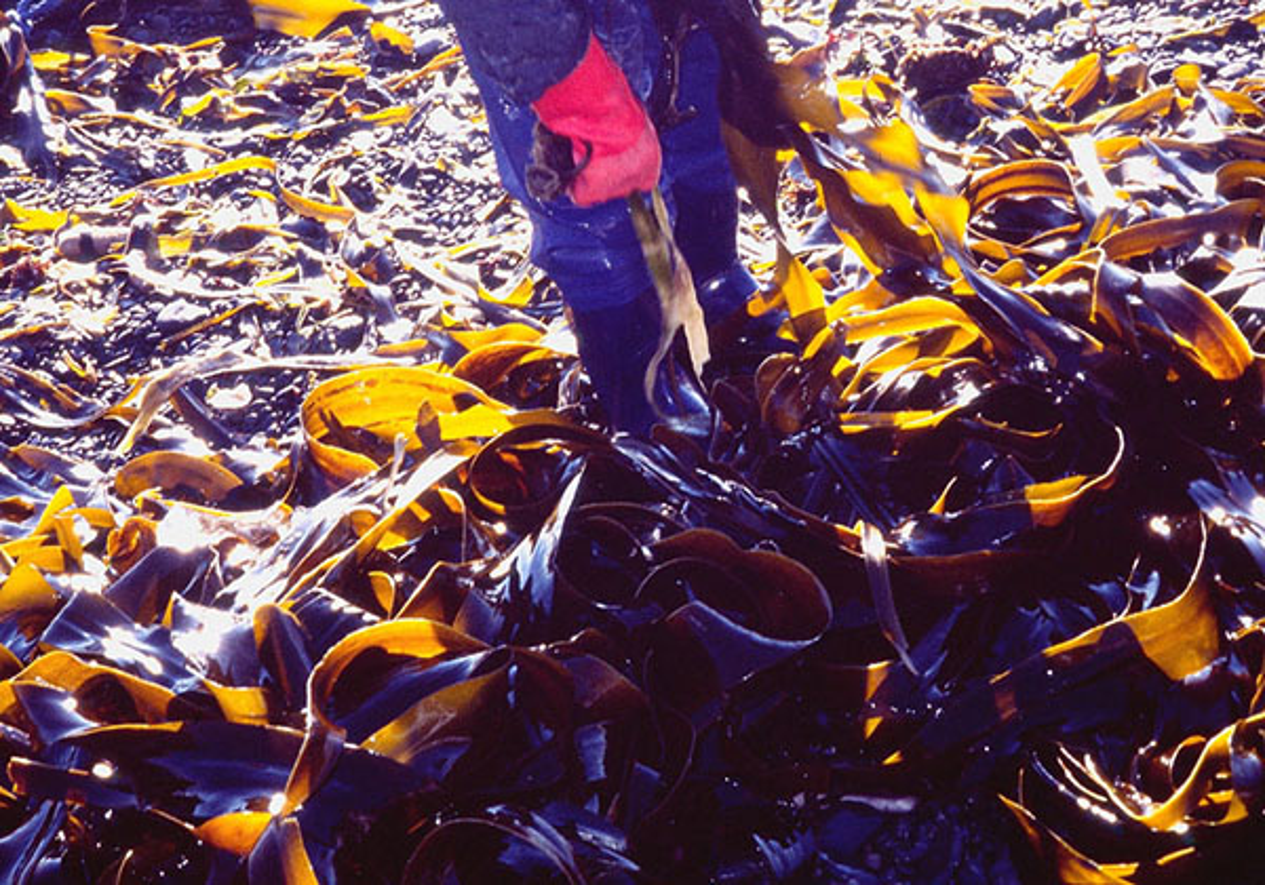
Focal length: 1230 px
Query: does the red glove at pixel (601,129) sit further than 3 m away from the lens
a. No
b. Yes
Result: a. No
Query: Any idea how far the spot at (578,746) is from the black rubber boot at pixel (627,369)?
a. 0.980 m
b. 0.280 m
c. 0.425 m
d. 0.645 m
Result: d. 0.645 m
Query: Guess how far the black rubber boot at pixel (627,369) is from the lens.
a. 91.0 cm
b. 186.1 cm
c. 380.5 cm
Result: b. 186.1 cm
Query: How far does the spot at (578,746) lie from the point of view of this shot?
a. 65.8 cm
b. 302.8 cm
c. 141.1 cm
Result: c. 141.1 cm
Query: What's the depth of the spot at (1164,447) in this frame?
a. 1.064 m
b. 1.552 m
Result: b. 1.552 m
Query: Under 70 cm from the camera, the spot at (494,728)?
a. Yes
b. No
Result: b. No
